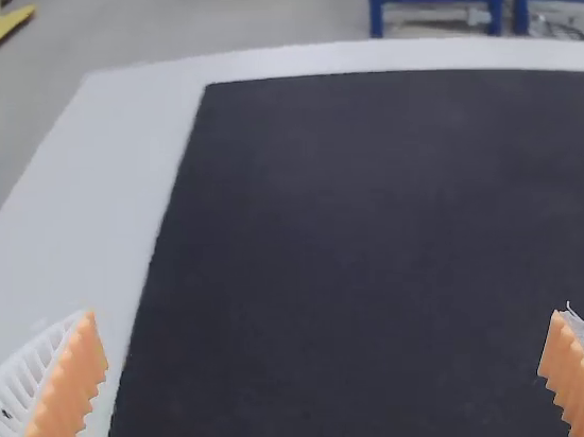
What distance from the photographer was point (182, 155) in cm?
76.0

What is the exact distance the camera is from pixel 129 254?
60.5cm

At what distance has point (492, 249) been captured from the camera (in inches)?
21.71

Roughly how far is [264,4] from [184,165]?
11.993ft

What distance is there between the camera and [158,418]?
432 millimetres

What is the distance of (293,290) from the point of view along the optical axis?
0.539 m

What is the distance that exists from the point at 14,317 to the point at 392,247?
0.401m

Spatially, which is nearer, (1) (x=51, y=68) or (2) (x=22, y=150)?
(2) (x=22, y=150)

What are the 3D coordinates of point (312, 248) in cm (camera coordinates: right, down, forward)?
(2.0, 3.0, 58.1)

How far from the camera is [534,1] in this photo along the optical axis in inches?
131.07

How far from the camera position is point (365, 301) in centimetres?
51.6

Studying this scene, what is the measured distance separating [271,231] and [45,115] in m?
2.911

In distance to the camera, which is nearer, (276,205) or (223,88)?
(276,205)

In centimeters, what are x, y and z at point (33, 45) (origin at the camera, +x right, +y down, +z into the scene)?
(-224.6, -149.1, 432.6)

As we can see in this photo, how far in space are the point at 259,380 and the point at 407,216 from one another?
0.812 feet

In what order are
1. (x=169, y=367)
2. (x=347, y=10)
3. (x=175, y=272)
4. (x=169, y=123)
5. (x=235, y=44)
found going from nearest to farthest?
(x=169, y=367), (x=175, y=272), (x=169, y=123), (x=235, y=44), (x=347, y=10)

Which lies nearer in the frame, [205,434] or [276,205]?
[205,434]

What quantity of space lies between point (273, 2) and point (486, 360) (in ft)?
13.310

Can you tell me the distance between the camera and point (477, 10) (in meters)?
3.311

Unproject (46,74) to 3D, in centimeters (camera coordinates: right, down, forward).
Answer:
(-172.9, -100.3, 361.1)

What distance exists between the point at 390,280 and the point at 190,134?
0.401m

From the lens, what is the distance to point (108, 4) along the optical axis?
4826 millimetres

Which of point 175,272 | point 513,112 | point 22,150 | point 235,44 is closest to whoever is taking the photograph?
point 175,272
